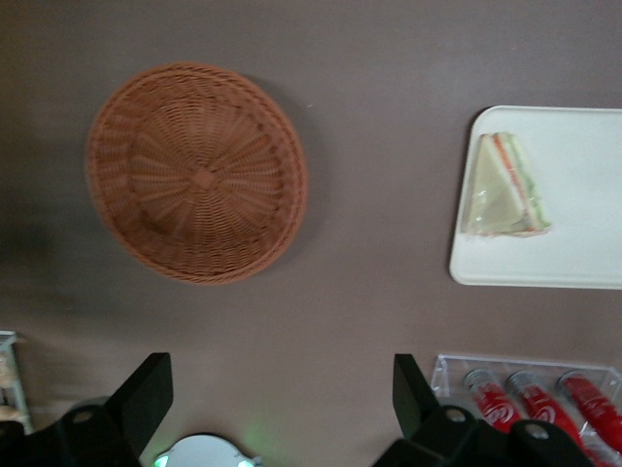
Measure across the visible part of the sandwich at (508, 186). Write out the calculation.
Actual size ≈ 14.6 cm
Endpoints: (508, 234), (510, 133)
Apparent size = √((510 − 508)² + (234 − 133)²) = 101 px
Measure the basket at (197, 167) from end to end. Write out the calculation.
Actual size ≈ 28.8 cm
Endpoints: (116, 91), (279, 254)
Apparent size = √((279 − 116)² + (254 − 91)²) = 231 px
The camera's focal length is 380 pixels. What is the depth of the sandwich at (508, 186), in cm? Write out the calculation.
Distance from the camera = focal length × actual size / apparent size = 380 × 14.6 / 101 = 54.9 cm
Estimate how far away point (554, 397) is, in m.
0.65
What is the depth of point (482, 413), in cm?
59.5
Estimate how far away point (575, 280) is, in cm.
58.8
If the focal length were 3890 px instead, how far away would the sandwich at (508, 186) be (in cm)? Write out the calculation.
Distance from the camera = focal length × actual size / apparent size = 3890 × 14.6 / 101 = 562.3 cm
